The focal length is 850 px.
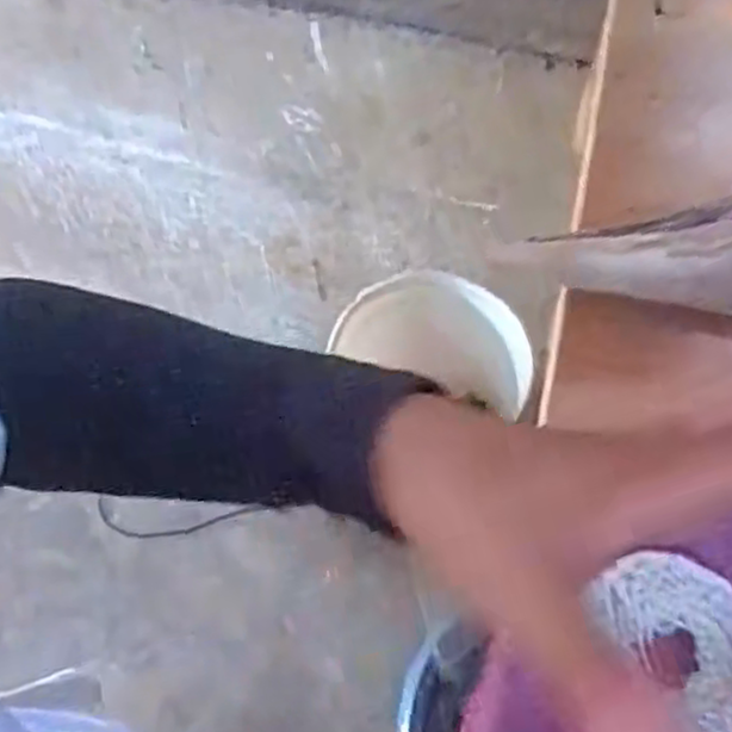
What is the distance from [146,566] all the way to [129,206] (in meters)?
0.544

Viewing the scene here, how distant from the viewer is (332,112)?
908mm

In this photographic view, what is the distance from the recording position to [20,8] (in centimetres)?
95.4

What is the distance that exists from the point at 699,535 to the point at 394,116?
61.2 cm

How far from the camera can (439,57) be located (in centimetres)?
80.3

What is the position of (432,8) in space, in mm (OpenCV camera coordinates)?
(62, -336, 776)

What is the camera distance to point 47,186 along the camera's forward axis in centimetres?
120.6

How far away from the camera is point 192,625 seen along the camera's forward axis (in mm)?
1260

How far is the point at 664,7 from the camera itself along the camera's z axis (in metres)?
0.555

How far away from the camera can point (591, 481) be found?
223 millimetres

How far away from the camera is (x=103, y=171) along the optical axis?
1148 mm

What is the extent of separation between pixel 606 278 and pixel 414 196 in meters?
0.585

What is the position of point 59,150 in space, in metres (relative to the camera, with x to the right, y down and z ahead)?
(-0.416, -0.296, 1.142)

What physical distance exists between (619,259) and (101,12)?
2.393 ft

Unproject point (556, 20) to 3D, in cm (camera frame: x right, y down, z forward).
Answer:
(17.2, -31.3, 74.7)

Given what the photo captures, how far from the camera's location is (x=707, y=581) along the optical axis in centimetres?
36.4
